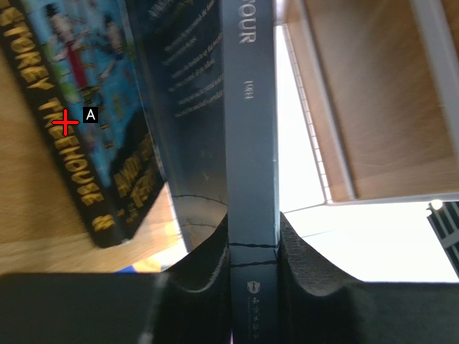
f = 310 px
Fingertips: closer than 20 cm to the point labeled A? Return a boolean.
true

